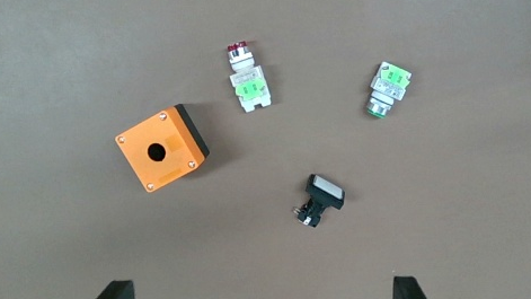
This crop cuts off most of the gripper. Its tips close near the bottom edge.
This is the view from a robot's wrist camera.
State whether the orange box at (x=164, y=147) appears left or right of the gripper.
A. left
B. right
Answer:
A. left
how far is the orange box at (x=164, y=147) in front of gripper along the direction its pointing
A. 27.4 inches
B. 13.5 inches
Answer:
B. 13.5 inches
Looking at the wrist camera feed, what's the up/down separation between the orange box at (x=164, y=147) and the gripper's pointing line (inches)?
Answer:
Up by 0.2 inches
